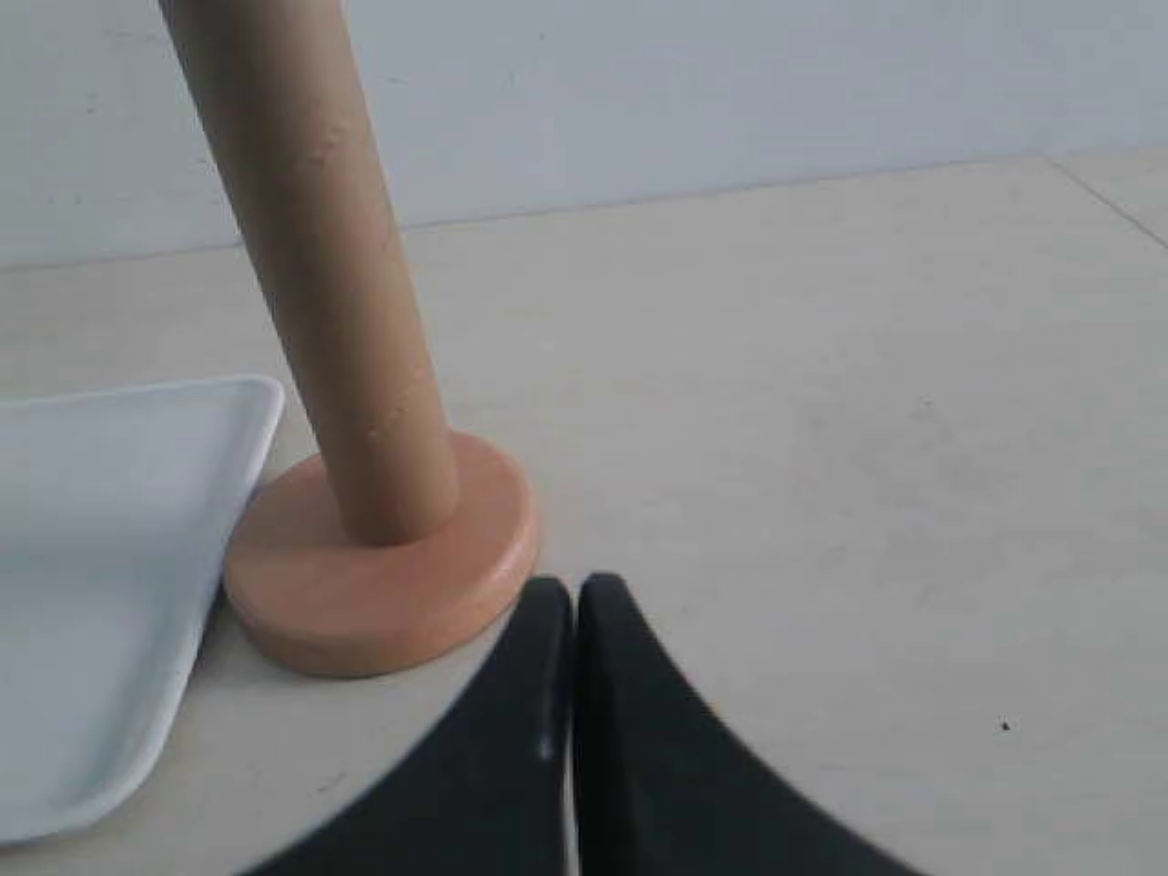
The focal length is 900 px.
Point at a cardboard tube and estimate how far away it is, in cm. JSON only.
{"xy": [269, 68], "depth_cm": 25.5}
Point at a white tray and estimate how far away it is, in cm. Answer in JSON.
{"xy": [128, 484], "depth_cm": 43.9}
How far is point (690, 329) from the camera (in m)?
0.51
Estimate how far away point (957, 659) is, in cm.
31.2
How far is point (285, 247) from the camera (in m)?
0.28
